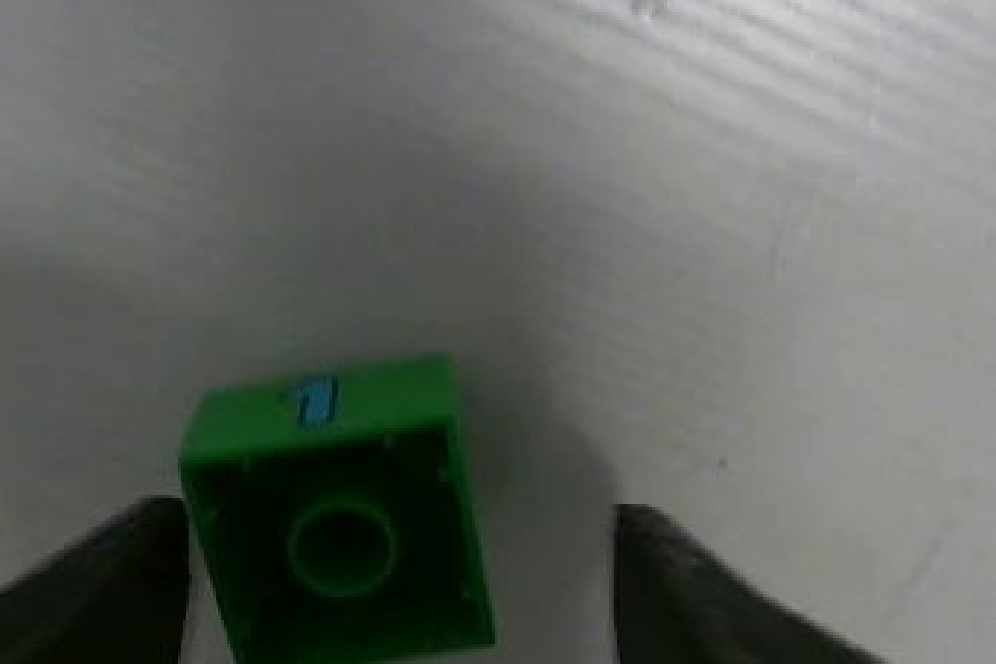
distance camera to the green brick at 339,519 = 14.0 cm
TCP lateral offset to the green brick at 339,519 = 0.7 cm to the left
